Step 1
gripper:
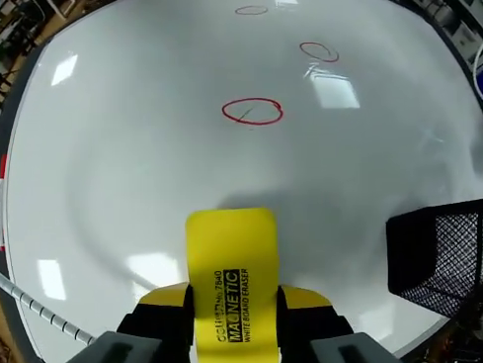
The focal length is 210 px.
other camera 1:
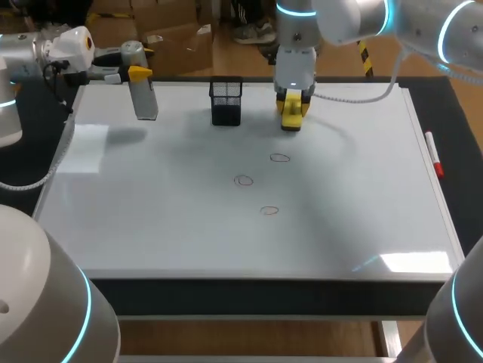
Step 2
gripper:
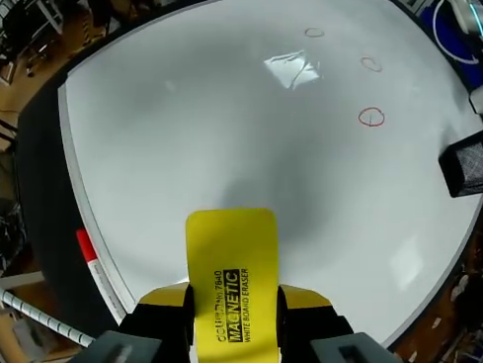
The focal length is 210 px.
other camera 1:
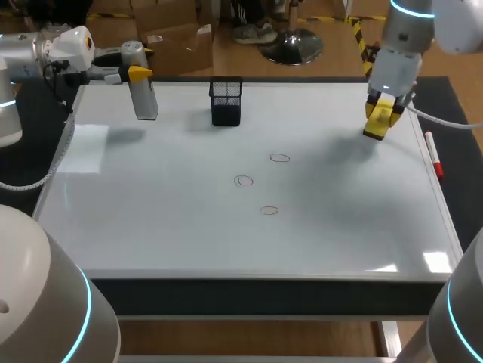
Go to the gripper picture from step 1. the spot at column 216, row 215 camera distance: 10.2 cm.
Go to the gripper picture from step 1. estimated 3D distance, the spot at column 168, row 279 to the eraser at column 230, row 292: 6.9 cm.
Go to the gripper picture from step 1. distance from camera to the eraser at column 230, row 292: 9.1 cm.
